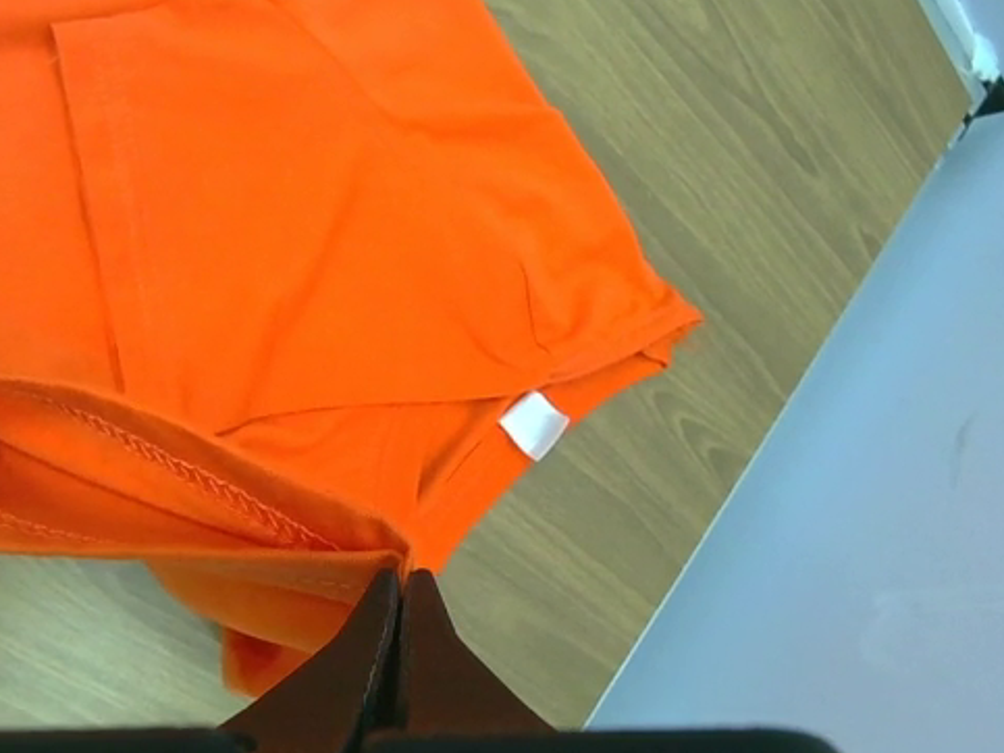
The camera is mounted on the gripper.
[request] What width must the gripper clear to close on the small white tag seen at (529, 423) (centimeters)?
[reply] 2.6 cm
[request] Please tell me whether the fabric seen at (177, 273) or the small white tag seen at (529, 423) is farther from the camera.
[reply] the small white tag
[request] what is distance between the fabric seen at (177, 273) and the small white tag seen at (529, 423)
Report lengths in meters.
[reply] 0.170 m
